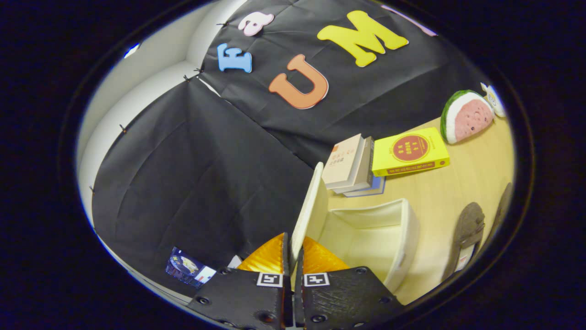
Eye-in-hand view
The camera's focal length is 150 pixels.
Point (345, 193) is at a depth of 57.0 centimeters.
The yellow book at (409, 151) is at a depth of 38.8 centimeters.
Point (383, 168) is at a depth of 42.9 centimeters.
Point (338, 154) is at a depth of 66.5 centimeters.
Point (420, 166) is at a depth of 34.5 centimeters.
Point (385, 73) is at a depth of 45.5 centimeters.
